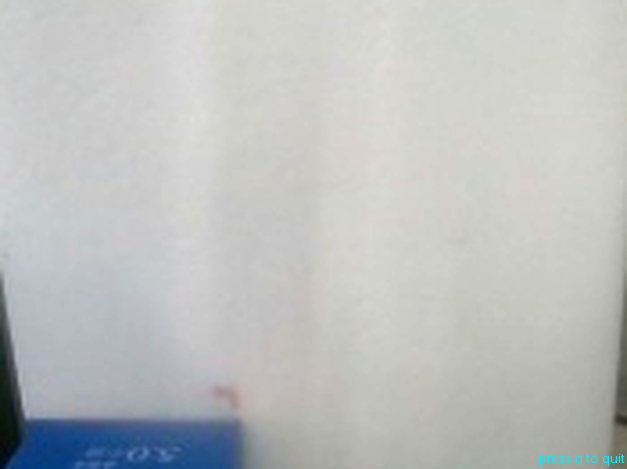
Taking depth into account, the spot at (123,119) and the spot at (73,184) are 2.9 cm apart.
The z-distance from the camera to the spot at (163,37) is 26.2 cm.
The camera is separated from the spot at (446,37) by 26.3 cm.
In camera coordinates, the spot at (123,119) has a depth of 26.7 cm.
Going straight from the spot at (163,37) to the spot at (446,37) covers 9.5 cm.
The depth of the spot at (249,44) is 26.3 cm.
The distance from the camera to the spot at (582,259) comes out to 27.9 cm.
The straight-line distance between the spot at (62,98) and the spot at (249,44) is 6.6 cm.
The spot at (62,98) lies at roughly 26.6 cm from the camera.
